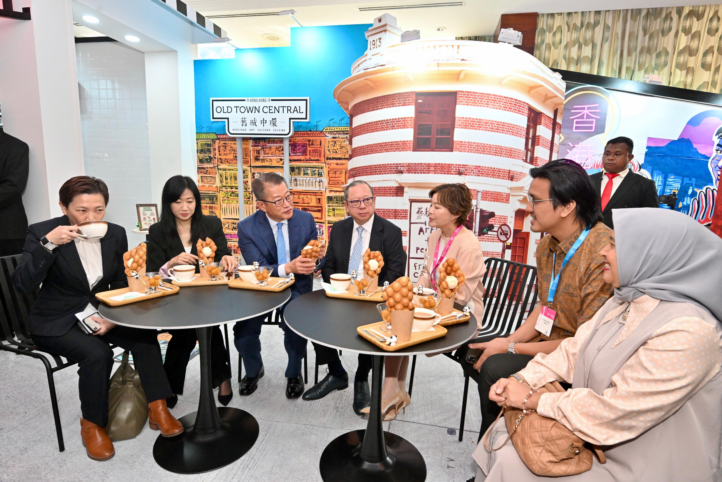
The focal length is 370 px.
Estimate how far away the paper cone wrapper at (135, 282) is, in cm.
216.0
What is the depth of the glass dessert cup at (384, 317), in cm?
176.0
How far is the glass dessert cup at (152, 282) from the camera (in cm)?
216.2
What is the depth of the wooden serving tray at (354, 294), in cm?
222.7
